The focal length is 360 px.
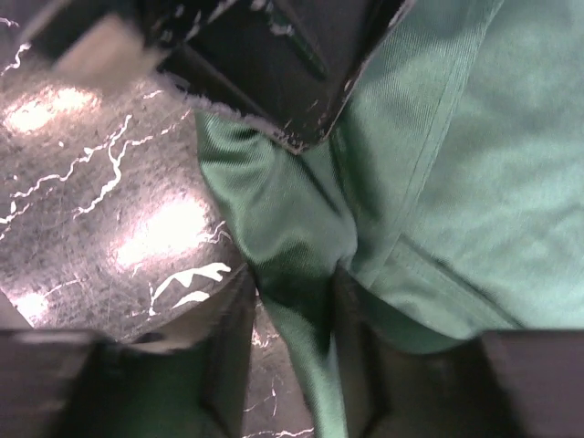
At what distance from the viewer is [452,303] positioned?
169 mm

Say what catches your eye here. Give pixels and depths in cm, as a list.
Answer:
- napkin (301, 237): 13.3 cm

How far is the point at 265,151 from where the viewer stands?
4.85 inches

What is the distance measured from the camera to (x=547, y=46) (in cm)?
14.1

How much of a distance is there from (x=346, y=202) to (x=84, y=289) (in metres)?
0.114

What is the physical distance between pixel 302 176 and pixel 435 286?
0.277 ft

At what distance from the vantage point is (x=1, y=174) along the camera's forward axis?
132mm

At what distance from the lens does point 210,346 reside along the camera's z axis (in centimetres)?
7.0

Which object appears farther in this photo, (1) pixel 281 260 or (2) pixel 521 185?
(2) pixel 521 185

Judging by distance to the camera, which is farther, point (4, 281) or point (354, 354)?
point (4, 281)

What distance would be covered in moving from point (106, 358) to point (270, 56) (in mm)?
60

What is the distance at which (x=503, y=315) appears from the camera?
0.571 ft

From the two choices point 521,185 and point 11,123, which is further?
point 521,185

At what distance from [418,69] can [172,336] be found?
0.402ft

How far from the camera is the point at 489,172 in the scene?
153 millimetres

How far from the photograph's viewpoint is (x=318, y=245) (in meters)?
0.135

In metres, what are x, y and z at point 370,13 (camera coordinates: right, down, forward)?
(0.016, -0.045, 0.076)

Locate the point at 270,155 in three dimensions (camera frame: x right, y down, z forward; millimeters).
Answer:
(-9, -23, 125)
